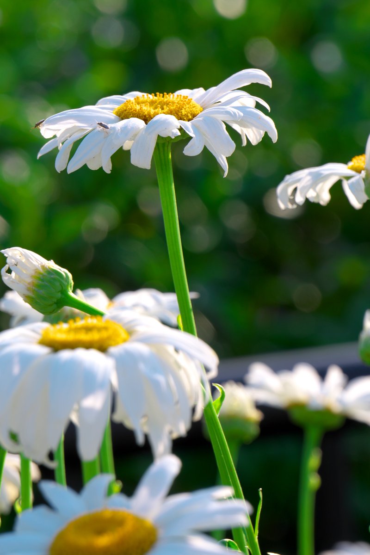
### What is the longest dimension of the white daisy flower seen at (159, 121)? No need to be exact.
Approximately 7 cm

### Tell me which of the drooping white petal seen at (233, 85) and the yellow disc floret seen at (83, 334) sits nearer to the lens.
The yellow disc floret

